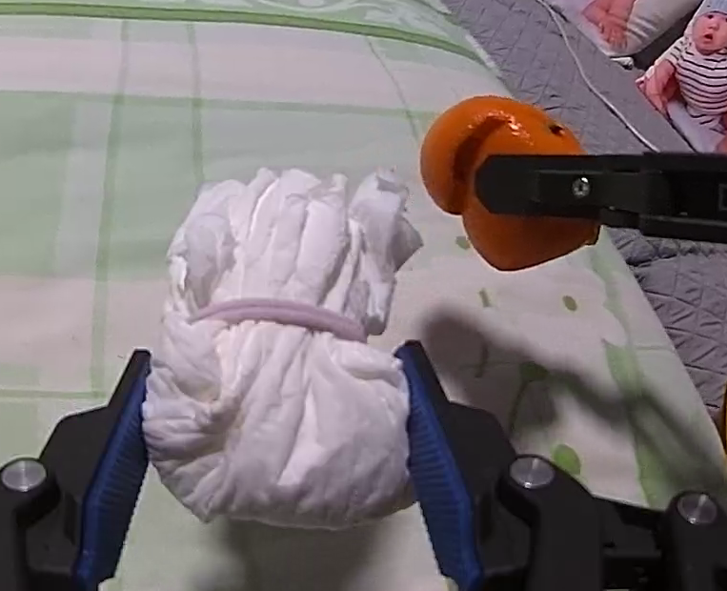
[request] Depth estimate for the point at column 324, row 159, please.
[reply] The distance from the camera to the point at column 324, row 159 comes out to 30.6 cm.
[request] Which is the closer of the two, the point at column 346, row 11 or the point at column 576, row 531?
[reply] Of the point at column 346, row 11 and the point at column 576, row 531, the lower depth value goes to the point at column 576, row 531.
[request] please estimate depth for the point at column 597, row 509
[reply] The distance from the camera to the point at column 597, row 509 comes out to 7.4 cm.
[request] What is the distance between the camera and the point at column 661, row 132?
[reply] Along the camera's viewing axis, the point at column 661, row 132 is 88.1 cm out.
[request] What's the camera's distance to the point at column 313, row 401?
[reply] The camera depth at the point at column 313, row 401 is 10.4 cm.
